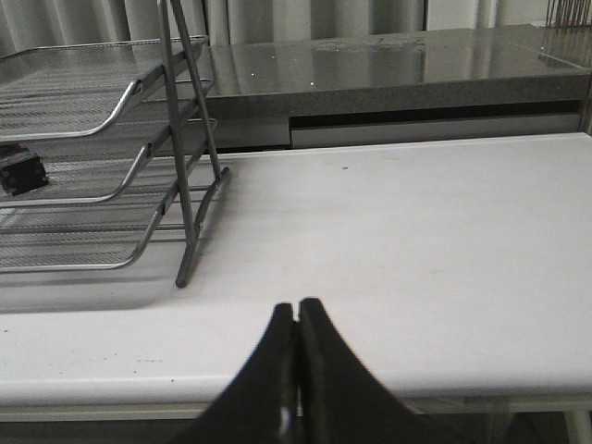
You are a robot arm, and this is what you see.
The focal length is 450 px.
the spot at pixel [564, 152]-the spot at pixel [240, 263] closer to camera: the spot at pixel [240, 263]
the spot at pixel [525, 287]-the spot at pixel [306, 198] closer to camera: the spot at pixel [525, 287]
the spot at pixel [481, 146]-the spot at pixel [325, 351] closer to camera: the spot at pixel [325, 351]
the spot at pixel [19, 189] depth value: 41.1 cm
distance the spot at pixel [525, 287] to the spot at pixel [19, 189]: 45.8 cm
